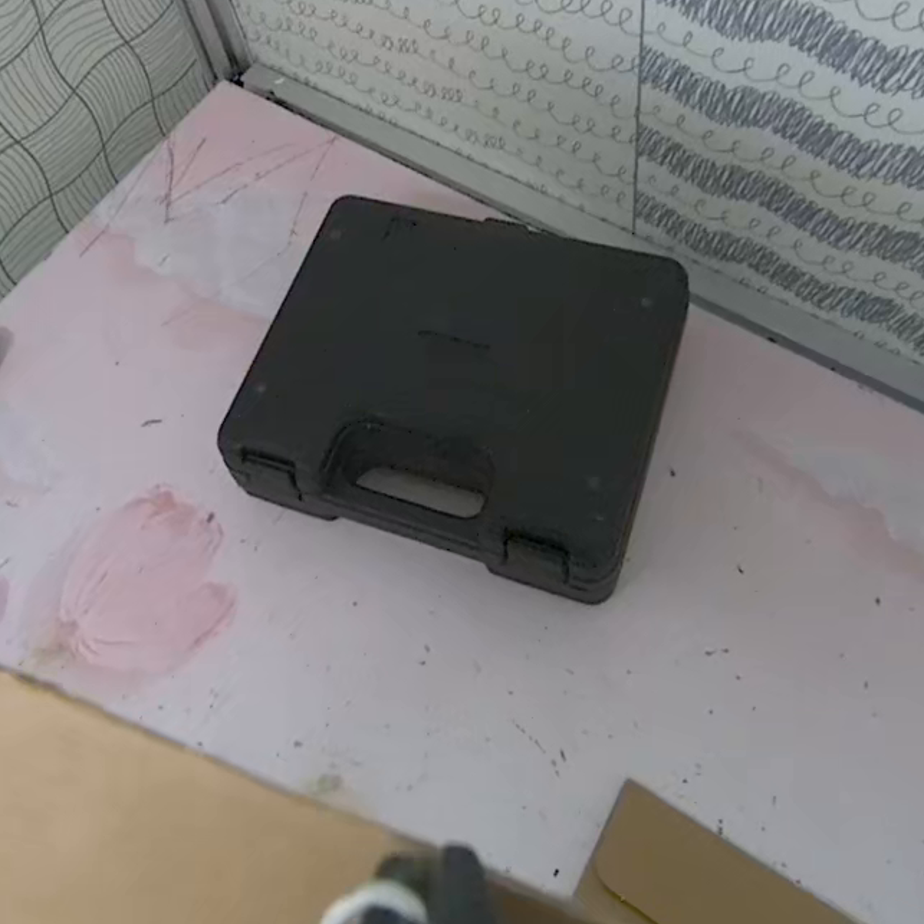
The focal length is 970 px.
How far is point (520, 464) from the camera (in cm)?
50.5
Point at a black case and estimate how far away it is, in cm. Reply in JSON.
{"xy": [469, 351], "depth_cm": 54.7}
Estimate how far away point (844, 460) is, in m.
0.546
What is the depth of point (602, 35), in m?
0.559
